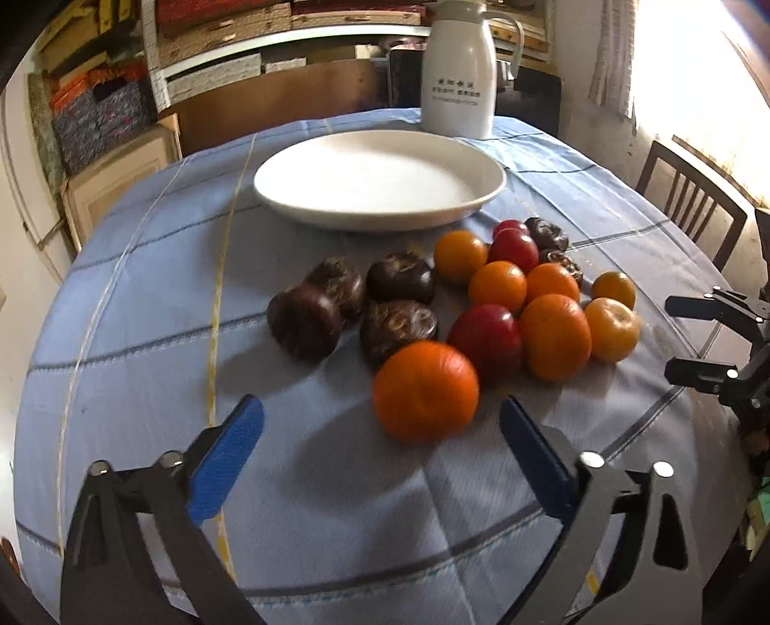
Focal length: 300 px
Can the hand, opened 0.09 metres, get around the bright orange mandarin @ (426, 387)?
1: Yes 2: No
1
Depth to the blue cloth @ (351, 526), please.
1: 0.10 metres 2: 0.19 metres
1
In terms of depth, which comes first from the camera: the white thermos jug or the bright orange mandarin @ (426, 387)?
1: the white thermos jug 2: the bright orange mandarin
2
